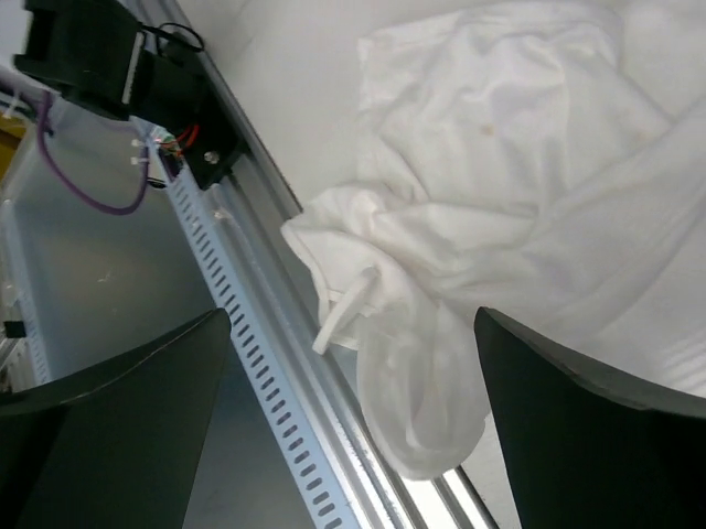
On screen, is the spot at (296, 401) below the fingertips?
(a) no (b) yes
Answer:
b
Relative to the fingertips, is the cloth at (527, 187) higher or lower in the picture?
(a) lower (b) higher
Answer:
b
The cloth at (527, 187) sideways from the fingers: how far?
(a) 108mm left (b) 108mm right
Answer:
b
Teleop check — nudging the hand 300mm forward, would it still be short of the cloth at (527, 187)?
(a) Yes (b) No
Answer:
b
